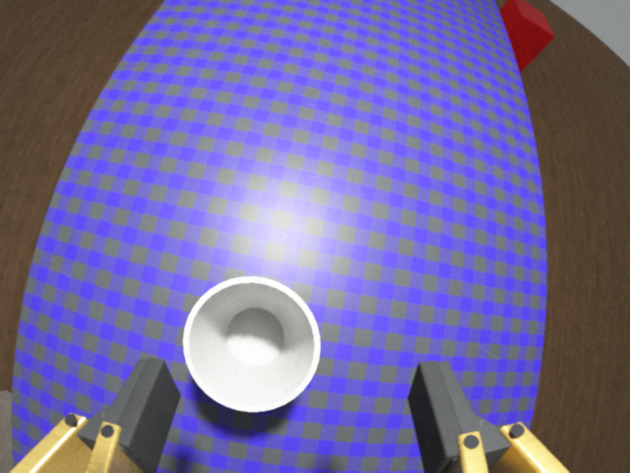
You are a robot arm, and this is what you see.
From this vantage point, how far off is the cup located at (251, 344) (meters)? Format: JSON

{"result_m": 0.270}

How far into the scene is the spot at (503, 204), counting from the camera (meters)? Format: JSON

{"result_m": 0.358}

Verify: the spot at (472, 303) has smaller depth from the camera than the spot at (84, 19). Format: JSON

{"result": true}

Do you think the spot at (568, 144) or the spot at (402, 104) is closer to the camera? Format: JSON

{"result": "spot at (402, 104)"}

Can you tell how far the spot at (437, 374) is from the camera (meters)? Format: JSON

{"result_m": 0.089}

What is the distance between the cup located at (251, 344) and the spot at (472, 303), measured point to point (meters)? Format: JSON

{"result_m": 0.234}

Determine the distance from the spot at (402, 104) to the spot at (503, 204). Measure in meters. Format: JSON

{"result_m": 0.180}

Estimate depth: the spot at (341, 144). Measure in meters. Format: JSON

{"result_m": 0.339}

